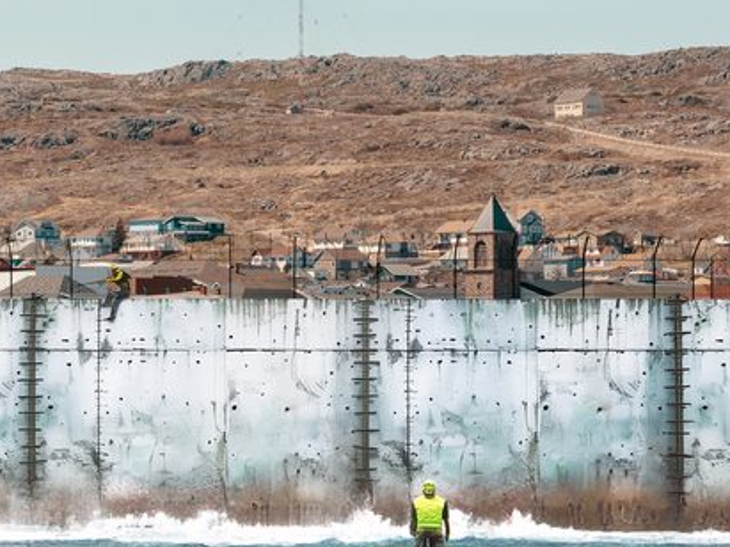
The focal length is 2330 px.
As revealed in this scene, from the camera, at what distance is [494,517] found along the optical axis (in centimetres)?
6685

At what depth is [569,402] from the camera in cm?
6707

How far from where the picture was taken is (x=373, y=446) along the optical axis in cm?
6688

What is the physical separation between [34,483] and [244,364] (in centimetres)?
703

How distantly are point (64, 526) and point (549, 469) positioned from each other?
14.1 meters

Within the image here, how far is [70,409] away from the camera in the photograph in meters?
67.5

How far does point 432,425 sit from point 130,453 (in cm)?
878

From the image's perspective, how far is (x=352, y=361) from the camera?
220 ft

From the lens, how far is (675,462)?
66.7 meters

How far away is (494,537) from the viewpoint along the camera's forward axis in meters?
66.2

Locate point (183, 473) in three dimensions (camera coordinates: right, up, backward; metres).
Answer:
(-5.24, -5.79, -67.20)

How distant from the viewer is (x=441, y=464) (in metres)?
66.9

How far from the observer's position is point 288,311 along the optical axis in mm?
67332

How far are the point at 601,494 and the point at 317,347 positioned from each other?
361 inches

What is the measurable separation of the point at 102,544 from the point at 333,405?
7.72m

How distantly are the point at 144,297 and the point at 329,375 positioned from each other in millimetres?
5902

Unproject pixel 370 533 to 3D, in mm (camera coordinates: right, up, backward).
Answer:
(150, -7429, -66418)

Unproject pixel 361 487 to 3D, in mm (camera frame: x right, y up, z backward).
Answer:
(-104, -6151, -66858)
